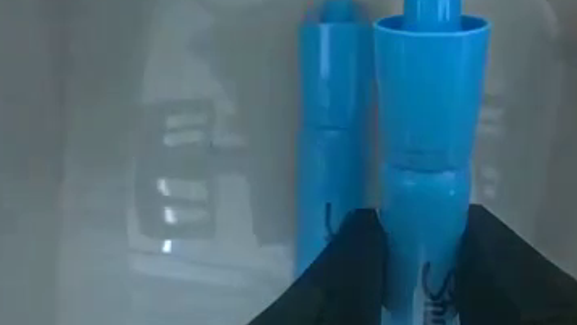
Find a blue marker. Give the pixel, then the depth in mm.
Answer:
(425, 170), 85 mm

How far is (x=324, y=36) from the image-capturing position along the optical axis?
107 mm

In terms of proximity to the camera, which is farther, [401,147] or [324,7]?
[324,7]

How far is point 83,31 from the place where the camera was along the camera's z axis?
0.433 ft

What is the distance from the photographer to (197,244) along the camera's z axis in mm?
141

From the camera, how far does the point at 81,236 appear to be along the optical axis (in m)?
0.14

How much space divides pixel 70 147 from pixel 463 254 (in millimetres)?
100

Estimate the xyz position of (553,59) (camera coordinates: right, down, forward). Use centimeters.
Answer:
(6.5, -2.5, 11.9)

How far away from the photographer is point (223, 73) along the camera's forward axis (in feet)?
0.43

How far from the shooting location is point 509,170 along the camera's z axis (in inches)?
5.06

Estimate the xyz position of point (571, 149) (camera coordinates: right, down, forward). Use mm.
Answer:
(66, -3, 115)

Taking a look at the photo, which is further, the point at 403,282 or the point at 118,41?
the point at 118,41

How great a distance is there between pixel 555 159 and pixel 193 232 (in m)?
0.09

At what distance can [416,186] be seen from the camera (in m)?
0.09

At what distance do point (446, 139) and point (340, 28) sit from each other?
37 millimetres

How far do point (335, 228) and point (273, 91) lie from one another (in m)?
0.04

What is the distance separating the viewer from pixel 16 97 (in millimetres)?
137

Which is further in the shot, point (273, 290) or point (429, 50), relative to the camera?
point (273, 290)
